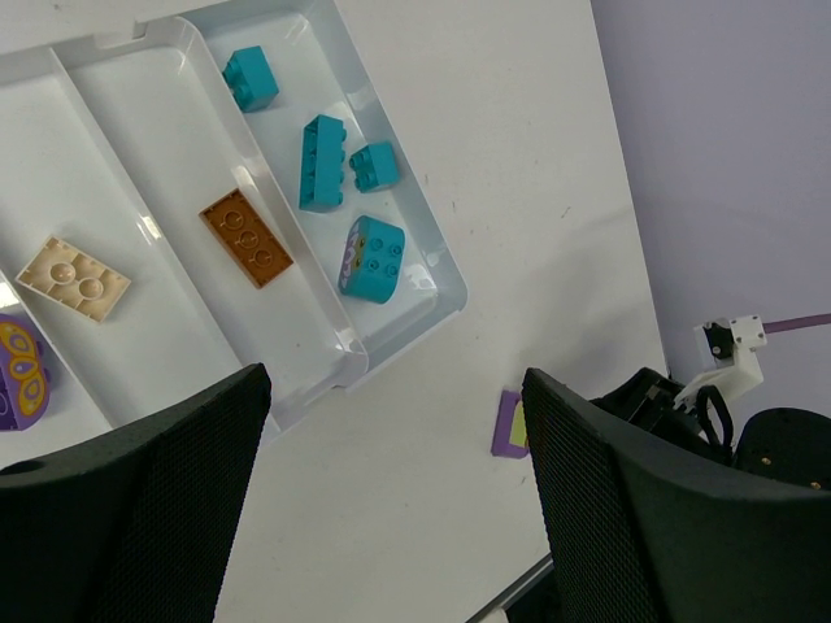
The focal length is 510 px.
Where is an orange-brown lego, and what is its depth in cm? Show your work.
Pixel: (231, 219)
Edges: (218, 201), (275, 276)
Size in pixels = sqrt((275 - 218)^2 + (276 - 201)^2) = 94 px
Real size: about 6.4 cm
Distance from the camera = focal length * real size / size in pixels = 510 * 6.4 / 94 = 34.7 cm
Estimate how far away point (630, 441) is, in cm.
9.2
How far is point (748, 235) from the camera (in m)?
0.553
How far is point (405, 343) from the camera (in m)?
0.396
